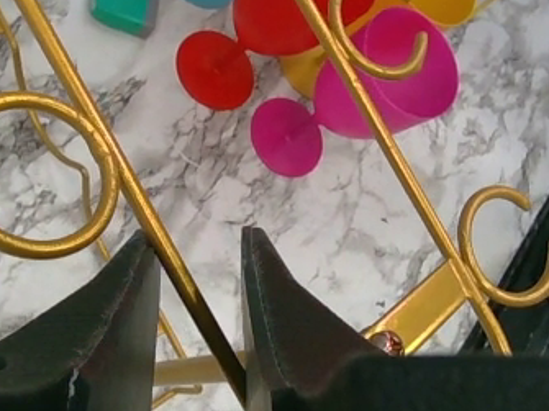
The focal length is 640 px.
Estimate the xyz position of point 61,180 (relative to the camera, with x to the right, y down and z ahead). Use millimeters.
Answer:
(-157, -18, 463)

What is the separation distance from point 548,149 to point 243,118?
409 mm

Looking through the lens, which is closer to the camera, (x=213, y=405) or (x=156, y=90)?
(x=213, y=405)

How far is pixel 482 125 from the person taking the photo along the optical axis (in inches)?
28.45

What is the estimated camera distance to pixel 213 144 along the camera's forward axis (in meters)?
0.538

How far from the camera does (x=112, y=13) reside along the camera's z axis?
1.620 feet

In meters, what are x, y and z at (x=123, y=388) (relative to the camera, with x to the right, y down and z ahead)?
(-0.024, 0.029, 0.102)

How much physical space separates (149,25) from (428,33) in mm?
218

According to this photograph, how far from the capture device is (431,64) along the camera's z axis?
18.64 inches

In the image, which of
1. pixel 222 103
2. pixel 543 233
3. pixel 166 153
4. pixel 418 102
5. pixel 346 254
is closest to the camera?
pixel 418 102

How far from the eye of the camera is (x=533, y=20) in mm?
822

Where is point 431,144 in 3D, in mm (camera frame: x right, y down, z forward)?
(161, -63, 673)

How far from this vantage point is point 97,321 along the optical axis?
9.1 cm

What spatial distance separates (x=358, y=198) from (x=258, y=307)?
0.511 m

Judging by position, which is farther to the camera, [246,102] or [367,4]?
[246,102]

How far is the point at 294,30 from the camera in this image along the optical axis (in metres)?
0.427

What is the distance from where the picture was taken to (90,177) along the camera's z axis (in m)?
0.475

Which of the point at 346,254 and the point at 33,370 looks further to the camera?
the point at 346,254

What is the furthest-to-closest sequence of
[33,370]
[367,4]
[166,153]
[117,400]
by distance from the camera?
[166,153] > [367,4] > [117,400] > [33,370]

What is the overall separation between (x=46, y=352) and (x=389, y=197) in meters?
0.566

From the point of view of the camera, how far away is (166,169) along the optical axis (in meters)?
0.510

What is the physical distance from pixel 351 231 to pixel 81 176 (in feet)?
0.820

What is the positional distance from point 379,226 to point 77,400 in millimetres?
553
